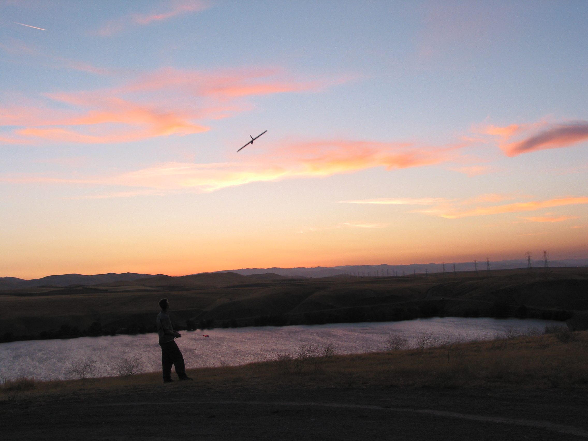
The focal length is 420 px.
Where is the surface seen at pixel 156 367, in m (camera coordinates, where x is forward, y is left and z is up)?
(37.34, 12.12, -12.96)

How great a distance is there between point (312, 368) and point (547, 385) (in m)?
6.67

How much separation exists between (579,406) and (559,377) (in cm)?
243

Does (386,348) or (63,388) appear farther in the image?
(386,348)

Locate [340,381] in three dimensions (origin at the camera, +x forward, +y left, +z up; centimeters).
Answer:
(1082, -119, -411)

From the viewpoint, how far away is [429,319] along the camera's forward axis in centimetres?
7844

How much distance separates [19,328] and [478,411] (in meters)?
79.3

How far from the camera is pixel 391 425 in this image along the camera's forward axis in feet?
22.4

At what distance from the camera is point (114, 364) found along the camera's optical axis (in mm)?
41875

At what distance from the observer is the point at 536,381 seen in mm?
9711

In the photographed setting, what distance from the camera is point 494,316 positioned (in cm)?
7512

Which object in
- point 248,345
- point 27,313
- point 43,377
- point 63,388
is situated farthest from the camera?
point 27,313

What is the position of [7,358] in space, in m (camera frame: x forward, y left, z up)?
(48.53, 32.79, -15.78)

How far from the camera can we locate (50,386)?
48.1ft

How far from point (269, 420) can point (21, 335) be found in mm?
74343

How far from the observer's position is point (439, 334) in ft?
185

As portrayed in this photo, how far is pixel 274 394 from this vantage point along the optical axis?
9.73 meters

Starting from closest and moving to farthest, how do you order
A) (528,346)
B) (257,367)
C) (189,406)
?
1. (189,406)
2. (257,367)
3. (528,346)

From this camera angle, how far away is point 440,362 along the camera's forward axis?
13.9m

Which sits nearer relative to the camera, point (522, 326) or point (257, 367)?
point (257, 367)

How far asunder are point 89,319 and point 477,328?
66.0 meters

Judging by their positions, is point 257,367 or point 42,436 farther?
point 257,367

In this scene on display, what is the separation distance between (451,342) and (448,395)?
34436mm
